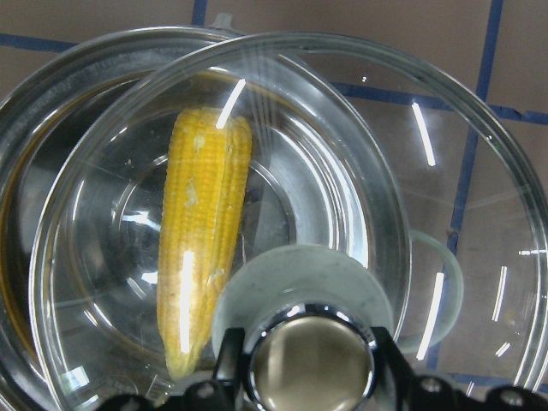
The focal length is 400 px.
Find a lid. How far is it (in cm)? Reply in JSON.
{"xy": [368, 139], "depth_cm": 23.1}
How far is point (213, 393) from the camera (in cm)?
10.9
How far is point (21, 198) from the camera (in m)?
0.213
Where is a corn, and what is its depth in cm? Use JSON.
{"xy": [208, 157], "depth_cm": 23.5}
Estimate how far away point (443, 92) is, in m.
0.179
